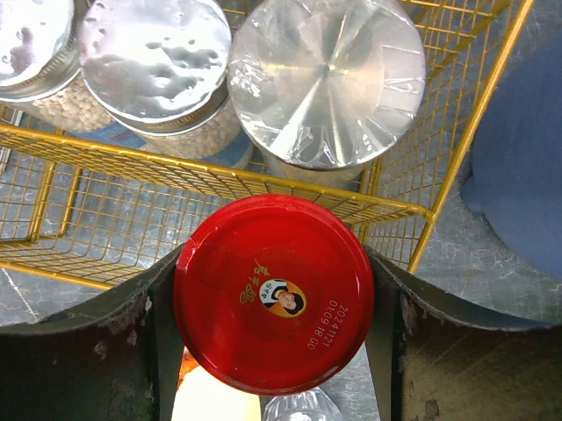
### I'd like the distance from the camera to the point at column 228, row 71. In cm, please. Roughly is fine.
12 cm.

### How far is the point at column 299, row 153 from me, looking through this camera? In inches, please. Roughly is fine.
Close to 5 in.

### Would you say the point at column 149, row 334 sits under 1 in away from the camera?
nope

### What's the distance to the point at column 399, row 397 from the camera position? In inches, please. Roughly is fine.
4 in, roughly.

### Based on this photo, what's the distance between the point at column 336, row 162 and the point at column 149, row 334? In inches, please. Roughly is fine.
Just about 3 in.

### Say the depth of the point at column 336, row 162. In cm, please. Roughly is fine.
It's roughly 11 cm from the lens.

